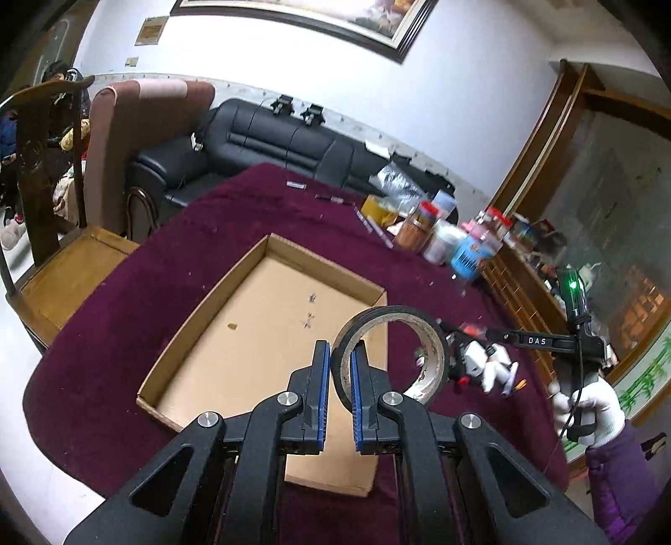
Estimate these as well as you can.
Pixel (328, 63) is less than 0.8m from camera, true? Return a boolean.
false
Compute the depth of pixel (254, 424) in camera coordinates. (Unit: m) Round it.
about 0.06m
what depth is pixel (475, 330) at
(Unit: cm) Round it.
about 48cm
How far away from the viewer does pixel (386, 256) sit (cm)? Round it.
about 57cm
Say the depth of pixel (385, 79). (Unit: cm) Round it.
about 131cm
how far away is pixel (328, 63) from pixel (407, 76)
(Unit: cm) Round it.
about 54cm
